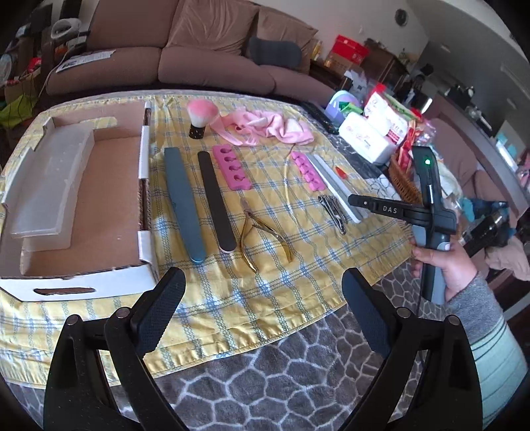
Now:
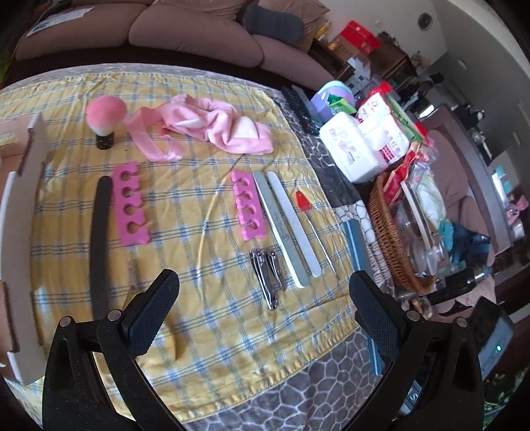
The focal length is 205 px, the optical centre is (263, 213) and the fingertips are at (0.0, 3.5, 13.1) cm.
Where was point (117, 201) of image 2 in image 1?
[221, 164]
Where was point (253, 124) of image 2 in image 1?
[297, 123]
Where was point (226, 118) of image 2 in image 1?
[281, 118]
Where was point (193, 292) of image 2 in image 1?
[289, 218]
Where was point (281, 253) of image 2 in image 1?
[338, 201]
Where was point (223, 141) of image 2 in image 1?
[281, 134]
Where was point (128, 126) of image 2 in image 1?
[211, 126]
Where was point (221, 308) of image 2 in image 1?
[310, 229]
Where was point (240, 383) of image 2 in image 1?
[336, 287]
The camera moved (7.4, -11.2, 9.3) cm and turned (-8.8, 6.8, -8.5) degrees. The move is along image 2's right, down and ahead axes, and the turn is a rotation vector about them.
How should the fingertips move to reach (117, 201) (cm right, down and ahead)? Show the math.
In image 1: (221, 164)
Lens distortion: too large to triangulate
Depth by eye ≈ 17.2 cm
Right of the camera ≈ -15.1 cm
Down from the camera ≈ -1.3 cm
Offset = (right, down, depth) - fingertips = (-15.1, -1.3, 17.2) - (0.0, 3.5, 13.1) = (-15.1, -4.8, 4.1) cm
Would closing now pinch that exact spot? no
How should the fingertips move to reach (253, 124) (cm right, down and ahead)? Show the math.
In image 1: (297, 123)
Lens distortion: too large to triangulate
Depth by eye ≈ 28.3 cm
Right of the camera ≈ -1.5 cm
Down from the camera ≈ -13.2 cm
Offset = (right, down, depth) - fingertips = (-1.5, -13.2, 28.3) - (0.0, 3.5, 13.1) = (-1.5, -16.7, 15.2) cm
Would closing now pinch that exact spot? no
